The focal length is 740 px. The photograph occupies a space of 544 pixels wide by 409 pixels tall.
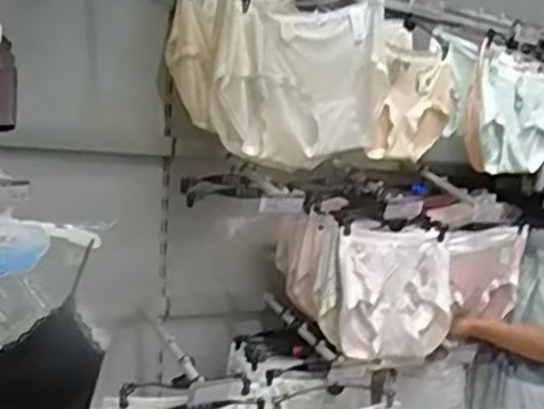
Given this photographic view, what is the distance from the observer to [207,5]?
1.591 metres

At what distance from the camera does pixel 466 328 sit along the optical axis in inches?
73.25

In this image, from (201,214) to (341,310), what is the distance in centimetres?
38.0

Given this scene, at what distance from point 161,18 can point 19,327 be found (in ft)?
2.726

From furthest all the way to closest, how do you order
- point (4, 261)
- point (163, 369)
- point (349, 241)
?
point (163, 369) → point (349, 241) → point (4, 261)

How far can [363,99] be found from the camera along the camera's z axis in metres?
1.481

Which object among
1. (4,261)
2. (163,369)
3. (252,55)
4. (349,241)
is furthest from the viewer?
(163,369)

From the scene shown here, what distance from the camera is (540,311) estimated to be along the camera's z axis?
6.216 ft

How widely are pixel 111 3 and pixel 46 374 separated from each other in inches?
32.94

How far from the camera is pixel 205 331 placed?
1763 mm

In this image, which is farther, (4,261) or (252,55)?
(252,55)

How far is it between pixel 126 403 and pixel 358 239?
0.577 meters

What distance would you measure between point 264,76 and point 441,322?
683mm

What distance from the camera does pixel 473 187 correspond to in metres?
1.888

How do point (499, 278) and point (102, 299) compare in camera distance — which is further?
point (499, 278)

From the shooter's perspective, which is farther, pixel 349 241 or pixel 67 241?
pixel 349 241

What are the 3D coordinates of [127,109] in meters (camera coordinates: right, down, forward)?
(-0.342, -0.222, 1.793)

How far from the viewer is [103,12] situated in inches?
63.92

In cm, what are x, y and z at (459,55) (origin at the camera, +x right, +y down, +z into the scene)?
(45.9, -36.0, 184.9)

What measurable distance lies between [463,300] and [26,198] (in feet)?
3.598

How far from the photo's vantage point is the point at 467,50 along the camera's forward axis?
73.13 inches

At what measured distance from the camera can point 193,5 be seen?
1.566m

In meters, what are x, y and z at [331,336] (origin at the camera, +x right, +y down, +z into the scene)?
(0.128, 0.286, 1.587)
